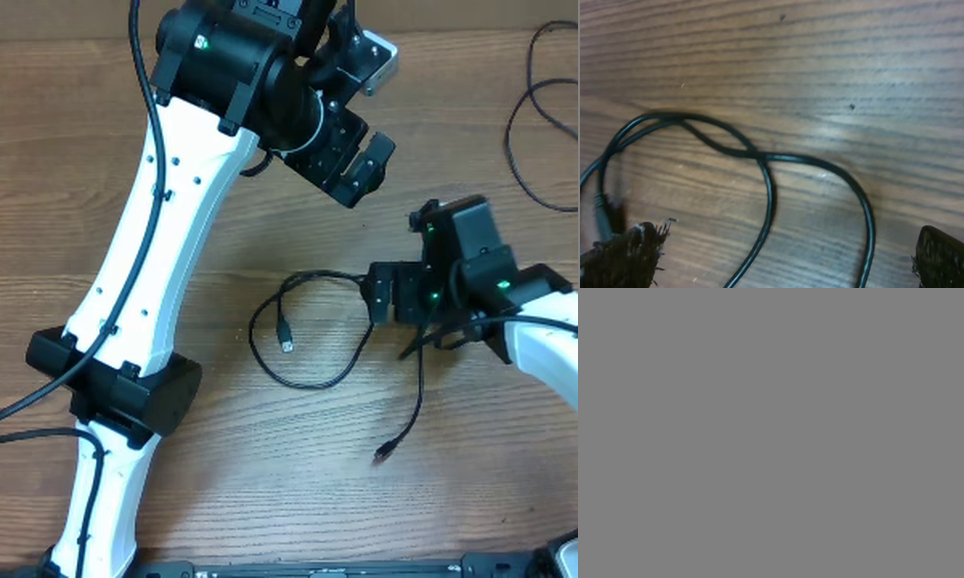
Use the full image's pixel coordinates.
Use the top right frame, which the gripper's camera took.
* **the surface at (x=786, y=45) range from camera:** 16.1 cm
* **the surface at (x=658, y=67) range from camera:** 19.3 cm
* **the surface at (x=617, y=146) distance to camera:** 20.0 cm
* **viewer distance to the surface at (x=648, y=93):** 19.5 cm
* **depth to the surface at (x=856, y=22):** 14.8 cm
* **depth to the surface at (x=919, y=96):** 13.6 cm
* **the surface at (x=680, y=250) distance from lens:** 18.4 cm
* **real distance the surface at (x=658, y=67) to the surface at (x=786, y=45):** 9.6 cm
